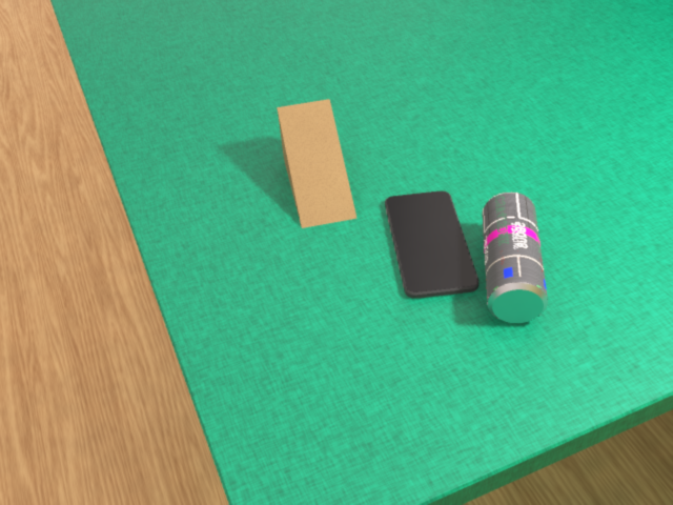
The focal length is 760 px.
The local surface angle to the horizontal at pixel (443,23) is 0 degrees.
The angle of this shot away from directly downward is 47 degrees.
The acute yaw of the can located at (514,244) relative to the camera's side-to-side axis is 84 degrees.
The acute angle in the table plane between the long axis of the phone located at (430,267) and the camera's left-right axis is 84 degrees.
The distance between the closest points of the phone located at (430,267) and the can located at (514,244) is 0.011m.
